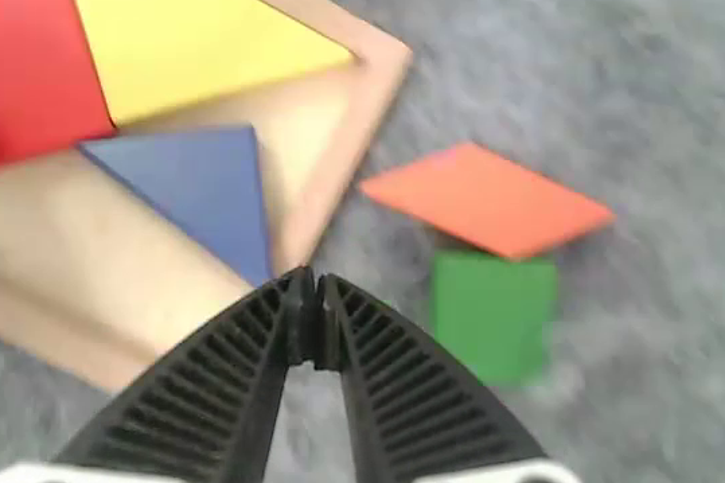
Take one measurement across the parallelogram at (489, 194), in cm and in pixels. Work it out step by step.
Real size ≈ 2.6 cm
Endpoints: (468, 242), (505, 159)
Size in pixels = √((505 − 468)² + (242 − 159)²) = 91 px
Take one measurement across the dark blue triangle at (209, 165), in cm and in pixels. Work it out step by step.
Real size ≈ 3.1 cm
Endpoints: (168, 220), (239, 127)
Size in pixels = √((239 − 168)² + (220 − 127)²) = 117 px
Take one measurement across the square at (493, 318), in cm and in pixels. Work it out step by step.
Real size ≈ 3.4 cm
Endpoints: (431, 312), (548, 325)
Size in pixels = √((548 − 431)² + (325 − 312)²) = 118 px
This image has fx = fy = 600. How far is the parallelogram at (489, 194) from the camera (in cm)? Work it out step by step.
Distance from the camera = focal length × real size ÷ size in pixels = 600 × 2.6 ÷ 91 = 17.1 cm
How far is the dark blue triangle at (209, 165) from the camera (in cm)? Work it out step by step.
Distance from the camera = focal length × real size ÷ size in pixels = 600 × 3.1 ÷ 117 = 15.9 cm
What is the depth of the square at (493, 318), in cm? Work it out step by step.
Distance from the camera = focal length × real size ÷ size in pixels = 600 × 3.4 ÷ 118 = 17.3 cm
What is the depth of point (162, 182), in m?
0.162
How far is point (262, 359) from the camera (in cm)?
9.9
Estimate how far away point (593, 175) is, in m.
0.188
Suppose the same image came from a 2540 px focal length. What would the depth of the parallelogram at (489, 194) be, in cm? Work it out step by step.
Distance from the camera = focal length × real size ÷ size in pixels = 2540 × 2.6 ÷ 91 = 72.6 cm
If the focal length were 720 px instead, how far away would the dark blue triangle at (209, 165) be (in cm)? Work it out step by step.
Distance from the camera = focal length × real size ÷ size in pixels = 720 × 3.1 ÷ 117 = 19.1 cm
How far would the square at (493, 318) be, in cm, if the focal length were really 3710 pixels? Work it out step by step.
Distance from the camera = focal length × real size ÷ size in pixels = 3710 × 3.4 ÷ 118 = 106.9 cm
